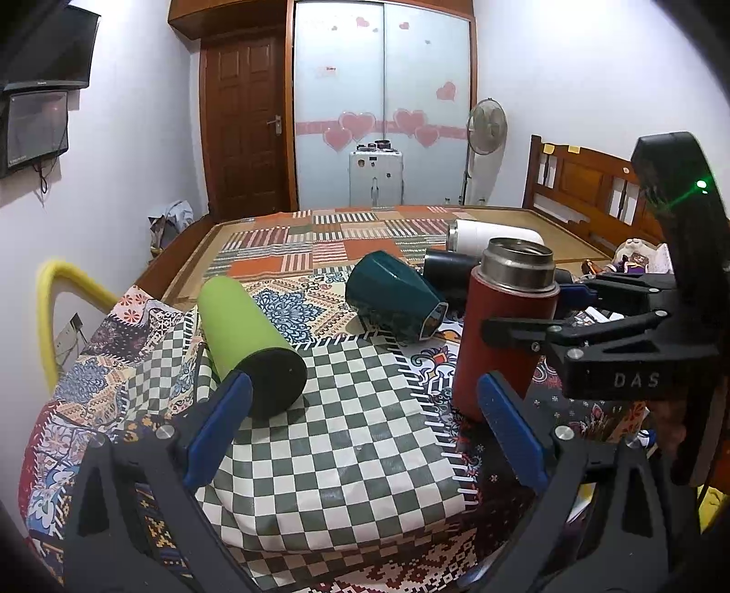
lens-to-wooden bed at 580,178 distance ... 108.4 centimetres
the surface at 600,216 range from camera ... 101.1 centimetres
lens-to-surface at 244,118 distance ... 204.4 centimetres
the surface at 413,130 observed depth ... 192.6 centimetres
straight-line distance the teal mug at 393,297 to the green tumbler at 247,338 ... 13.2 centimetres
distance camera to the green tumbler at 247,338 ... 18.3 centimetres
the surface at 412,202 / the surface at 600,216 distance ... 151.3 centimetres
